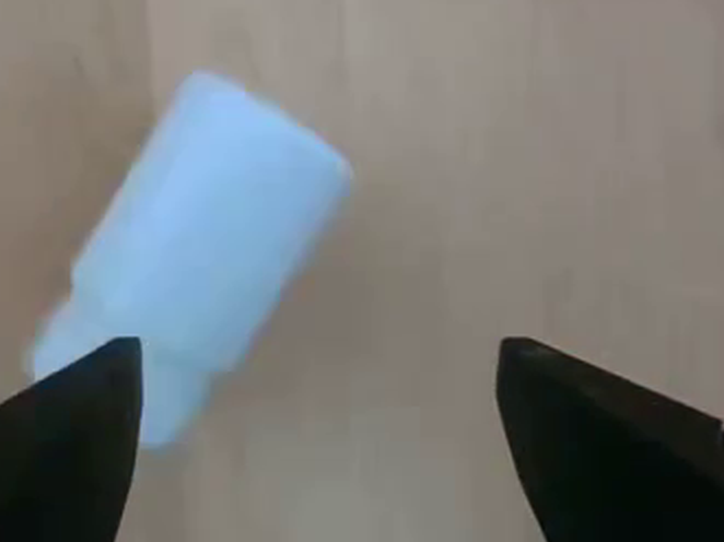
Question: At what distance from the camera does the spot at pixel (506,226) appear?
Options: 0.350 m | 0.054 m | 0.188 m | 0.101 m
Answer: 0.188 m

Question: At what distance from the camera does the spot at pixel (543,309) appear?
Options: 0.637 m | 0.106 m | 0.350 m | 0.192 m
Answer: 0.192 m

Question: what is distance of the spot at pixel (631,116) to the camera
Options: 0.382 m | 0.194 m | 0.752 m | 0.098 m
Answer: 0.194 m

Question: Calculate the distance from the spot at pixel (311,51) to the spot at pixel (543,309).
Options: 0.194 m | 0.089 m
Answer: 0.089 m

Question: For this image, determine the depth of the spot at pixel (663,5).
Options: 0.193 m | 0.092 m
Answer: 0.193 m

Question: What depth does the camera see the spot at pixel (335,147) at?
Options: 0.114 m | 0.176 m | 0.272 m
Answer: 0.176 m

Question: Is the camera more than 0.1 m away from the spot at pixel (311,51)?
Options: Yes | No
Answer: Yes

Question: Check: the spot at pixel (386,411) nearer than 0.3 m to camera?
Options: No | Yes
Answer: Yes

